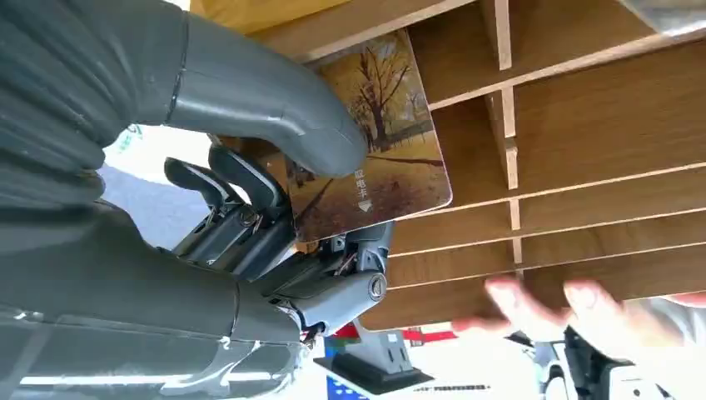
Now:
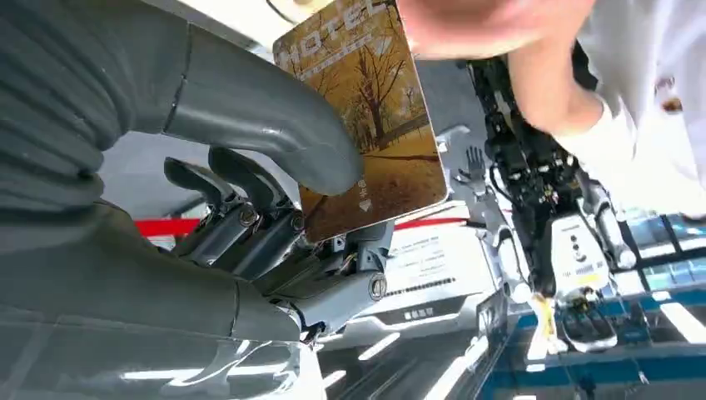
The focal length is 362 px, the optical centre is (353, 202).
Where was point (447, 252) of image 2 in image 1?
[484, 354]
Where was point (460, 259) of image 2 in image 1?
[498, 365]
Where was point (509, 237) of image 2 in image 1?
[561, 376]
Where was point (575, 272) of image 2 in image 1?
out of view
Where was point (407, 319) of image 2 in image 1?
out of view
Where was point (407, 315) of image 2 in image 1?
out of view
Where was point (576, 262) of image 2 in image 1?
out of view
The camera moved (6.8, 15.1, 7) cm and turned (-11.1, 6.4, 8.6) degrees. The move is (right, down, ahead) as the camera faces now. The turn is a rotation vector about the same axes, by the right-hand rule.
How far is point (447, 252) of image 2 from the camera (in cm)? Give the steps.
Same point in image 1: (484, 354)
Lens distortion: small
With the camera's turn undone = (484, 354) rotated by (11.1, -6.4, -8.6) degrees = (448, 257)
Disparity in y = 257 - 252 = 5 px, too small to triangulate
Estimated depth: about 781.4 cm
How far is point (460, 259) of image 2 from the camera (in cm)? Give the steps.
Same point in image 1: (498, 365)
Lens distortion: small
With the camera's turn undone = (498, 365) rotated by (11.1, -6.4, -8.6) degrees = (461, 264)
Disparity in y = 264 - 259 = 5 px, too small to triangulate
Estimated depth: about 770.5 cm
